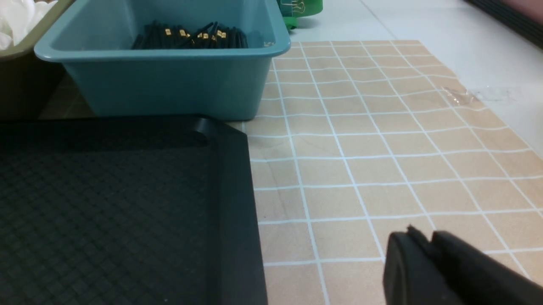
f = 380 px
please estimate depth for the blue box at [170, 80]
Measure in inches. 14.6 in
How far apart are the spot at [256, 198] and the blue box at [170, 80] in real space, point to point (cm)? 14.4 cm
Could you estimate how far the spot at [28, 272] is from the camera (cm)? 26.4 cm
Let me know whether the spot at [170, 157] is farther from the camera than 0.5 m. no
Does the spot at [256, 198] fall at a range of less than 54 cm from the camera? yes
